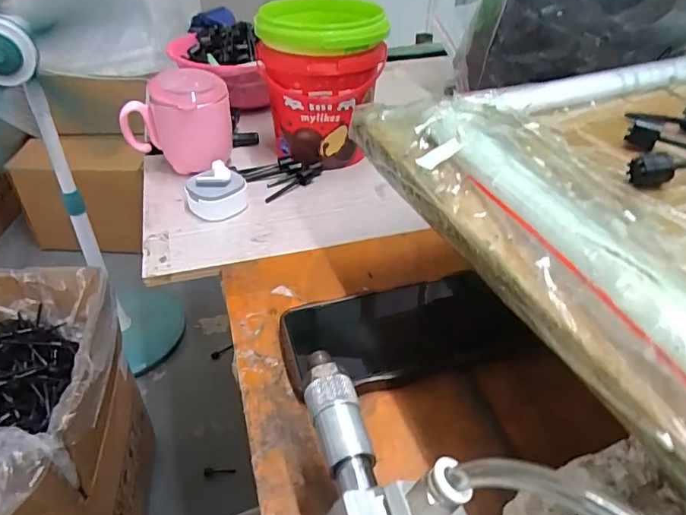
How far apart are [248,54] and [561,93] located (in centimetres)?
42.9

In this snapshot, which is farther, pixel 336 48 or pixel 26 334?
pixel 26 334

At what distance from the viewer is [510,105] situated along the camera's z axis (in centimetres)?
31.7

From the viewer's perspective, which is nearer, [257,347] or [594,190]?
[594,190]

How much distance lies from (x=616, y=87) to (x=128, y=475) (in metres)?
0.90

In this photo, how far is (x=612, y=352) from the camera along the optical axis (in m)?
0.17

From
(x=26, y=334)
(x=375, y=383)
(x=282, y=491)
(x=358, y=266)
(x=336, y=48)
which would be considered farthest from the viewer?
(x=26, y=334)

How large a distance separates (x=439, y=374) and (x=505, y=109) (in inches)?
6.75

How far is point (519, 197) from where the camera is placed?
0.755 ft

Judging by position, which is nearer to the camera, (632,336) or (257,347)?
(632,336)

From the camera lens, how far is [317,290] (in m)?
0.40

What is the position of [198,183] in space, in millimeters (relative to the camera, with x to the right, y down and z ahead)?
(-138, -71, 476)

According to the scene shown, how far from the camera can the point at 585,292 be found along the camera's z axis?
0.19 m

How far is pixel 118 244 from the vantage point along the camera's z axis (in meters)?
1.64

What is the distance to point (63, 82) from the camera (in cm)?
112.9

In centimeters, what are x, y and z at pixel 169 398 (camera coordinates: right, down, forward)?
(-43.0, 34.9, 124.5)

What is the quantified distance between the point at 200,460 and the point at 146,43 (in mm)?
1129

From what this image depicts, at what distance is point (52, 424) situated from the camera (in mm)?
607

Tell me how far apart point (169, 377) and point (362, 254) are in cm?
97.4

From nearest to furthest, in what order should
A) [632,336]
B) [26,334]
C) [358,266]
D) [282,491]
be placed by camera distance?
1. [632,336]
2. [282,491]
3. [358,266]
4. [26,334]

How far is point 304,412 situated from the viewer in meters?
0.31

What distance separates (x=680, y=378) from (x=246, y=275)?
0.32m

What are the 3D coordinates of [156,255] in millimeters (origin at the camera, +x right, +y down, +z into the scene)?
(-163, -2, 437)
